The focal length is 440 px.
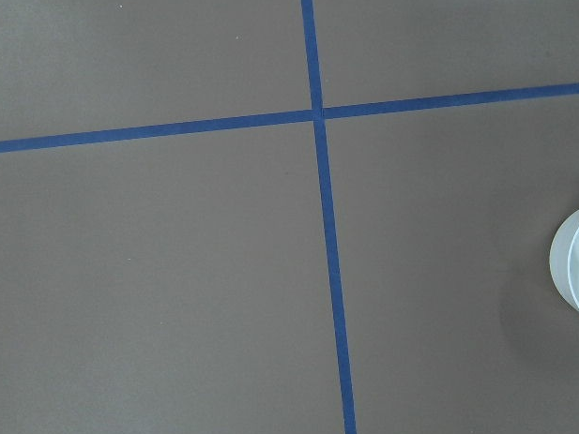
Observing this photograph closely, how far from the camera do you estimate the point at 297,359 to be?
1.250ft

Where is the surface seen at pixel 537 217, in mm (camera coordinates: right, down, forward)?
(215, 0, 379)

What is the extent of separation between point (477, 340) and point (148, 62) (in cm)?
37.5

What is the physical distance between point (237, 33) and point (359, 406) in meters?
0.342

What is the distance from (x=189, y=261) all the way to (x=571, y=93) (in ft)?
1.188

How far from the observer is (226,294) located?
0.380 metres

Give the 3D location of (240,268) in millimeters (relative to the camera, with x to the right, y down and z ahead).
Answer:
(-42, 45, 380)

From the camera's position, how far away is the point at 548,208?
1.242ft

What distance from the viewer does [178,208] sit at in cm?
37.9

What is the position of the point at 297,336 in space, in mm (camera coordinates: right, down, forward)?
(7, 104, 381)

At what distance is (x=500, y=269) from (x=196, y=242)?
0.265 metres

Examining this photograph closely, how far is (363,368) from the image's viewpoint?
0.382 metres

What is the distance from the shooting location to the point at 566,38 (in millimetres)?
376

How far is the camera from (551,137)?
37.7 centimetres

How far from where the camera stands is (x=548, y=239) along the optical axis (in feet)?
1.247

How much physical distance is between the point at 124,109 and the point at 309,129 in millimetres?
161

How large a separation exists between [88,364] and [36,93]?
0.789 feet

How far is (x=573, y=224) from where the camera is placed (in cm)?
36.4
